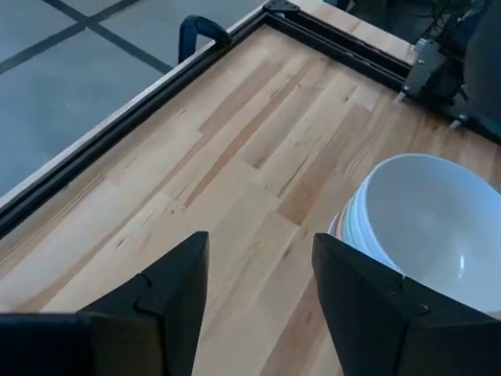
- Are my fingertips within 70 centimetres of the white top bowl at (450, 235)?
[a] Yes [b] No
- [a]
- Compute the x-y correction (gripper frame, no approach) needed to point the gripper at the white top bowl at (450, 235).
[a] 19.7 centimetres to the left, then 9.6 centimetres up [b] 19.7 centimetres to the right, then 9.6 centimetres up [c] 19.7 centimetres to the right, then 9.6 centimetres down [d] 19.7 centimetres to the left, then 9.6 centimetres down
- [c]
